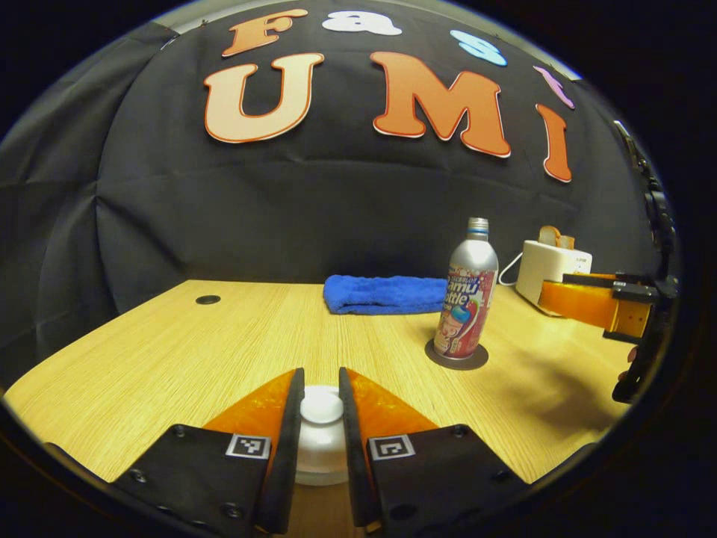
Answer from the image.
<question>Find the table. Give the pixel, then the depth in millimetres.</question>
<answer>(175, 351), 235 mm</answer>
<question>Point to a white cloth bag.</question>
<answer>white cloth bag not visible</answer>
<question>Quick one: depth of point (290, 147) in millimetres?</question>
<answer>454 mm</answer>
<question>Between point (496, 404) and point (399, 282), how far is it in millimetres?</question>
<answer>378 mm</answer>
